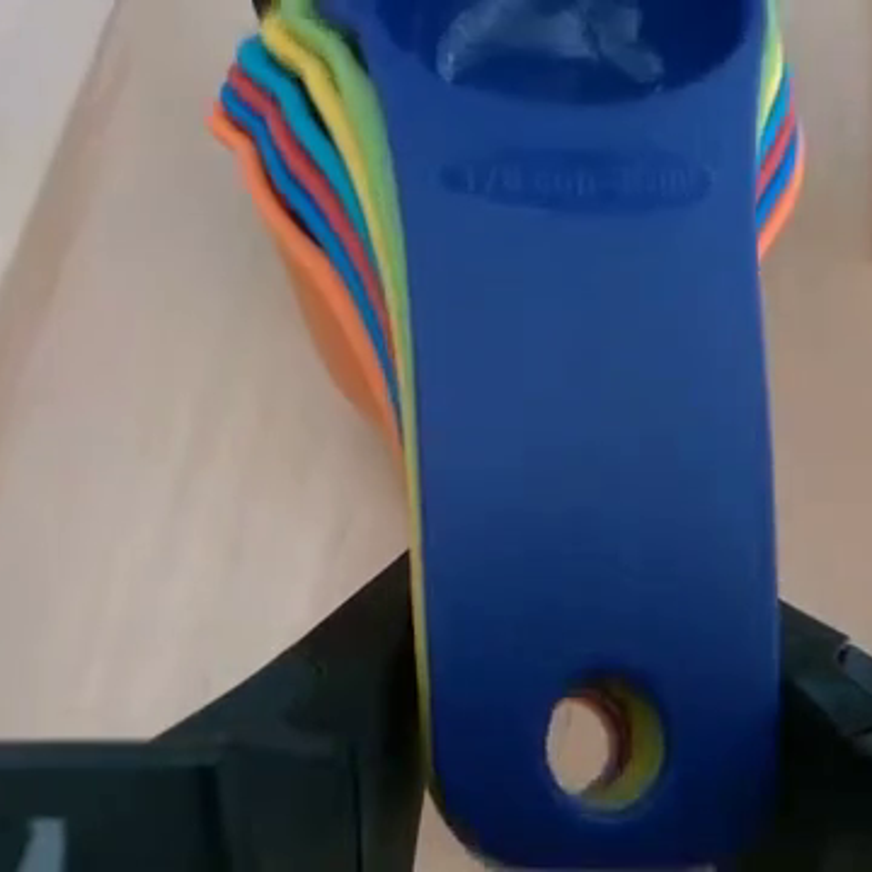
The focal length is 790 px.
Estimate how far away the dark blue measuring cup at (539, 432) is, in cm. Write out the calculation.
Physical span ≈ 3.3 cm
Opposite edges: (416, 435), (769, 428)
Apparent span = √((769 - 416)² + (435 - 428)²) = 353 px
Depth = focal length × physical span / apparent span = 790 × 3.3 / 353 = 7.4 cm
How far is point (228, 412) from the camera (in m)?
0.183
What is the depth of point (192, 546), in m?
0.172
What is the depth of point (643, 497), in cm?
7.3
